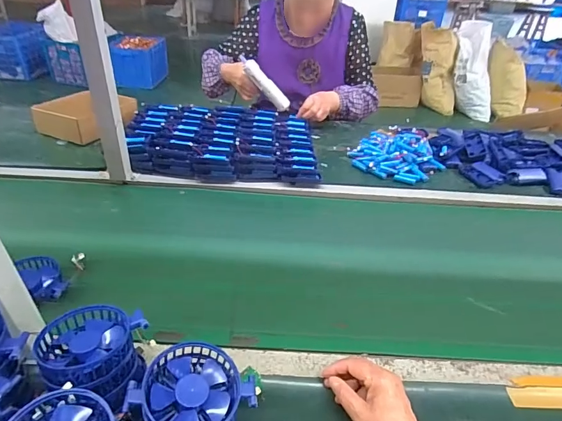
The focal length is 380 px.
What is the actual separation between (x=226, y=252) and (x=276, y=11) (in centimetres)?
75.6

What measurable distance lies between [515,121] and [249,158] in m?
1.14

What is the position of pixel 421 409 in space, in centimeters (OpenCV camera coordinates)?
(17.4, 24.7, 47.1)

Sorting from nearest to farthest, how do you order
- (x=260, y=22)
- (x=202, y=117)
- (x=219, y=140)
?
(x=219, y=140) → (x=202, y=117) → (x=260, y=22)

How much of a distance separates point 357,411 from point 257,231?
0.42 meters

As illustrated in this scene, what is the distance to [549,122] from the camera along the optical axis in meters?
1.37

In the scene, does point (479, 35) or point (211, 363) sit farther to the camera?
point (479, 35)

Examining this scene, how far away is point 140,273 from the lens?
68.9cm

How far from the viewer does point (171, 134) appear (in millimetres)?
924

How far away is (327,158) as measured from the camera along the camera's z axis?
95.4 centimetres

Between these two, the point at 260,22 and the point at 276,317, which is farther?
the point at 260,22

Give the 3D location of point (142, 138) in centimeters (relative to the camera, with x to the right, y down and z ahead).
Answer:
(-31.9, -16.5, 86.9)

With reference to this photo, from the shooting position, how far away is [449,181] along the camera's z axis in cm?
88.8

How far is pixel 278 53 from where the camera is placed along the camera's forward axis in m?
1.14

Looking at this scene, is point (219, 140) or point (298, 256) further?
point (219, 140)

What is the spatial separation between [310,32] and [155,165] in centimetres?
58.2

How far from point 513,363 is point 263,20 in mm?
1045

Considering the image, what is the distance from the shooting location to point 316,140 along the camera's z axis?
1.04m

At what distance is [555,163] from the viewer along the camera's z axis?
913 mm

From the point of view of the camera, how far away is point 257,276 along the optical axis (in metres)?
0.77

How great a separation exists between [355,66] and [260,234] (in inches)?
26.08

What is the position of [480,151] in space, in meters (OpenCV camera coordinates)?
(0.501, -0.150, 0.954)

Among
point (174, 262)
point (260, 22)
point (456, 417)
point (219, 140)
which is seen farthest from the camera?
point (260, 22)
